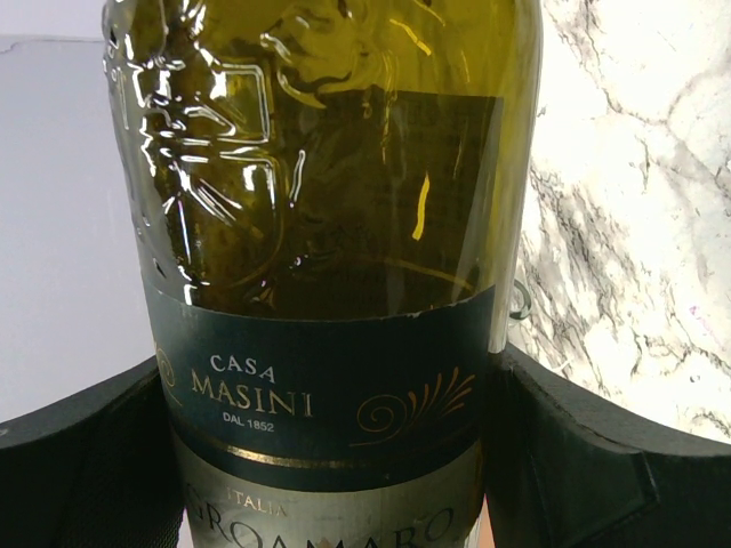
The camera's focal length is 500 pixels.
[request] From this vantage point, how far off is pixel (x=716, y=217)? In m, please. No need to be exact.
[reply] I'd say 0.25 m.
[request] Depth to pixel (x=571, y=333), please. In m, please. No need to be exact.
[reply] Somewhere near 0.34 m.
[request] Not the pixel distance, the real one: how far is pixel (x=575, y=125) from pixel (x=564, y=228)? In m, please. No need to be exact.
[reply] roughly 0.07 m
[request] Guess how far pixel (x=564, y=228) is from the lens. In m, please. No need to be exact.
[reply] Maybe 0.34 m.
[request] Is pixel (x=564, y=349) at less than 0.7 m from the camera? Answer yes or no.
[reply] Yes.
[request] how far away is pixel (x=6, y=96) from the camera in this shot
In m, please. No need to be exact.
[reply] Around 0.68 m.
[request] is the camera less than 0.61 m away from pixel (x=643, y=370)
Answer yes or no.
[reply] Yes.
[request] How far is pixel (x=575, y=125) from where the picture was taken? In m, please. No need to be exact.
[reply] It's 0.32 m away.
